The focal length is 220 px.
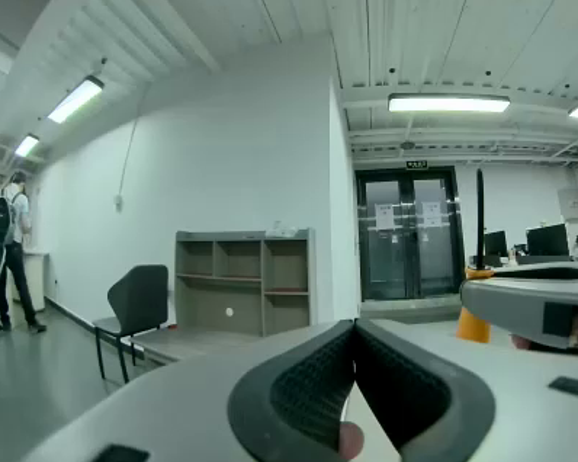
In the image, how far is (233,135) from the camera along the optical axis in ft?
4.79

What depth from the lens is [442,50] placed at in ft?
3.97

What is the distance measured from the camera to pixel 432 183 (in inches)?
127.00

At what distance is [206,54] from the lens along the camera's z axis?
1.43 meters

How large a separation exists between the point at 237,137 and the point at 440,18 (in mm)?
1771

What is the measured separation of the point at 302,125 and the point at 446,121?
224.2 centimetres

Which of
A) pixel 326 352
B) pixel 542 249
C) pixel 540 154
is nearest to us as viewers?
pixel 326 352

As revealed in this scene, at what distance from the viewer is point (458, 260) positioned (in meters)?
2.98

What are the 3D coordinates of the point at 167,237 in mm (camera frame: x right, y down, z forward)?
(-882, 55, 1584)

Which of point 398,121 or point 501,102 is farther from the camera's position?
point 398,121

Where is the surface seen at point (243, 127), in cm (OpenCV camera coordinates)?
(-33.5, -69.9, 144.0)

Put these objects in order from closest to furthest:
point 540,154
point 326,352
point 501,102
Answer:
point 326,352, point 501,102, point 540,154

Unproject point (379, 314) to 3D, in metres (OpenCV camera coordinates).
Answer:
(1.384, 1.367, 3.189)

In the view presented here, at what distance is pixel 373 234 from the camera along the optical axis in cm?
351.9

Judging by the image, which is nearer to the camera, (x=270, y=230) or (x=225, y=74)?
(x=270, y=230)

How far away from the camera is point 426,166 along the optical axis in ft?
8.88

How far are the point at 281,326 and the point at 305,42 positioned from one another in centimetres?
200.1

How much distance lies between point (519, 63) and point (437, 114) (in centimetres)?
112.9

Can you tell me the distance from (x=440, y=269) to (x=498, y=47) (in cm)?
325.0

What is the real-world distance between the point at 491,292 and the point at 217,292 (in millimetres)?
1449

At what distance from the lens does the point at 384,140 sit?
2.56 meters

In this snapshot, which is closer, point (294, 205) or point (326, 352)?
point (326, 352)

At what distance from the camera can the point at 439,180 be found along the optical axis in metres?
3.18
